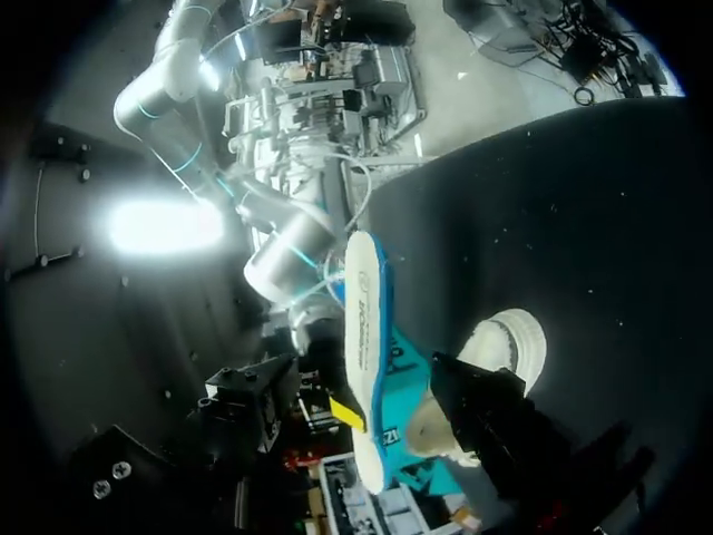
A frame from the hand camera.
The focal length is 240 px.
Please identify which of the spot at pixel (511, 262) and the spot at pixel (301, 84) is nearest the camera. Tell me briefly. The spot at pixel (511, 262), it seems.
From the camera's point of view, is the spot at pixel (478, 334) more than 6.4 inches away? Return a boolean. true
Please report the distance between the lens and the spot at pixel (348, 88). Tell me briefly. 61.3 inches, roughly.
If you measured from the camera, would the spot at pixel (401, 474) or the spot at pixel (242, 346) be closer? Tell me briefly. I'd say the spot at pixel (401, 474).
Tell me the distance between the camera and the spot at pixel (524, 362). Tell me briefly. I'd estimate 6.6 inches.
